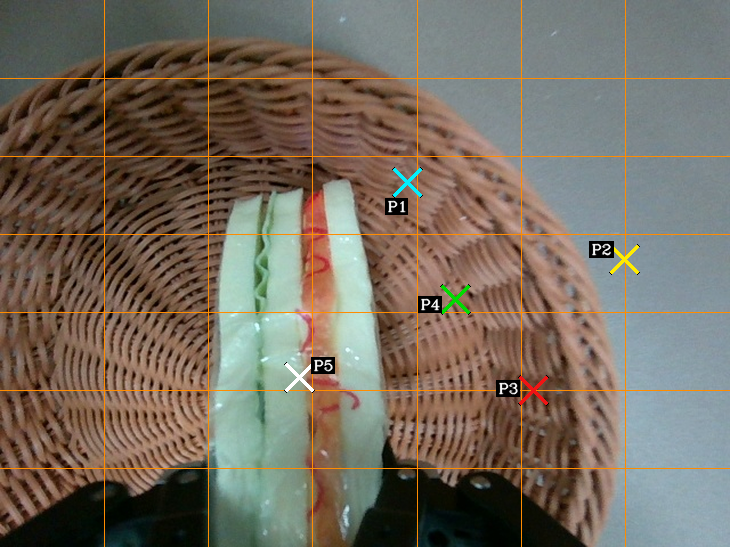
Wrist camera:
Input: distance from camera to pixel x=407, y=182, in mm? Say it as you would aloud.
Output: One hundred seventy-three millimetres
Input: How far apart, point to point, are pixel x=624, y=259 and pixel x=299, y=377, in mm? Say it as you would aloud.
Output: One hundred sixty-one millimetres
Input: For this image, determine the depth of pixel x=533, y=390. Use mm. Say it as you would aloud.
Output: One hundred seventy-seven millimetres
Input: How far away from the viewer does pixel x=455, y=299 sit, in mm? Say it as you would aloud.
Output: One hundred ninety-seven millimetres
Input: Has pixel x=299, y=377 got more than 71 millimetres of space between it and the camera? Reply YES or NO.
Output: YES
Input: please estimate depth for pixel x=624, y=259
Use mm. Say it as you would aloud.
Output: Two hundred three millimetres
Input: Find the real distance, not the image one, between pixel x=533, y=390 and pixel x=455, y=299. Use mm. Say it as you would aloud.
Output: Forty-nine millimetres
